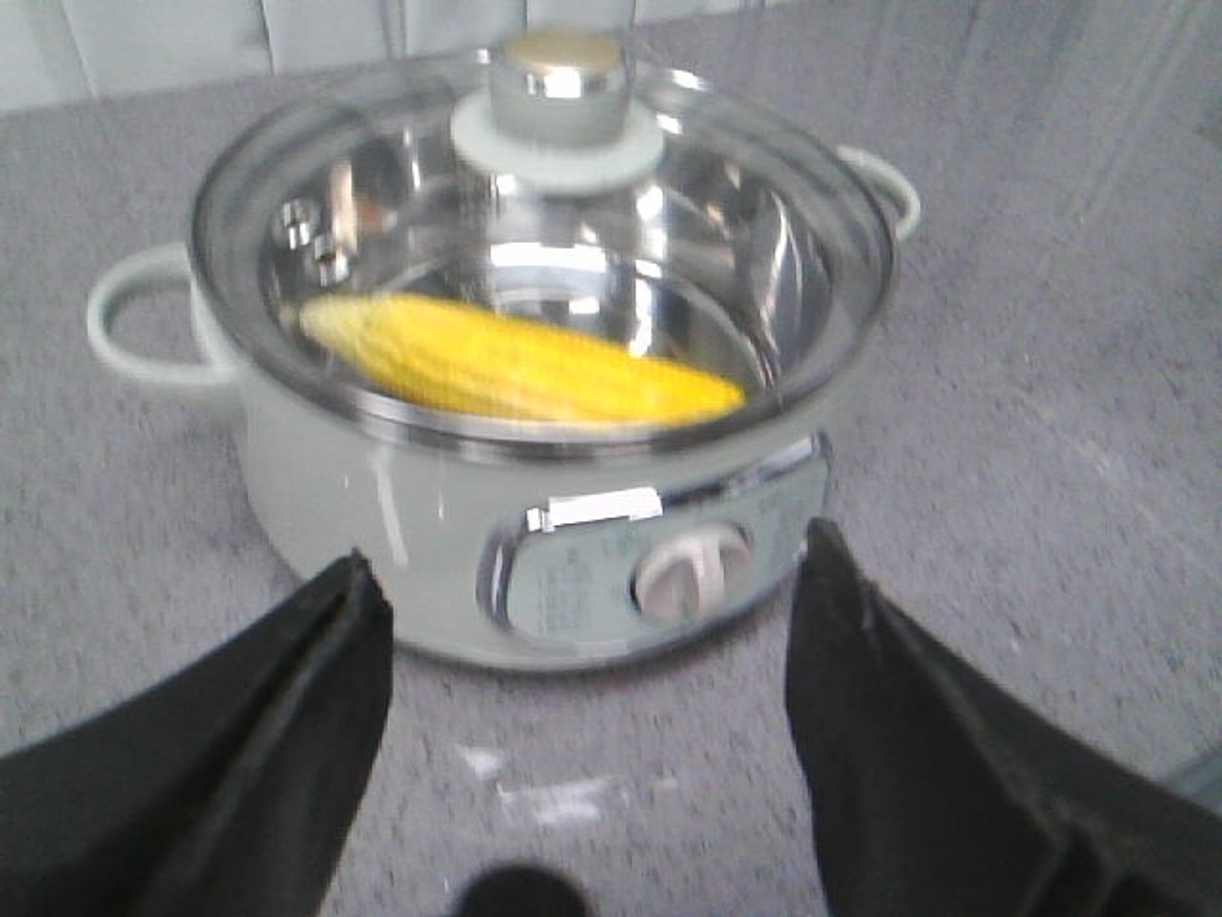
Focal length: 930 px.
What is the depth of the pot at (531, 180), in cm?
30.4
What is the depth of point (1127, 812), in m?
0.068
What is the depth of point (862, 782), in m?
0.095
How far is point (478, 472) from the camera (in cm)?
25.4
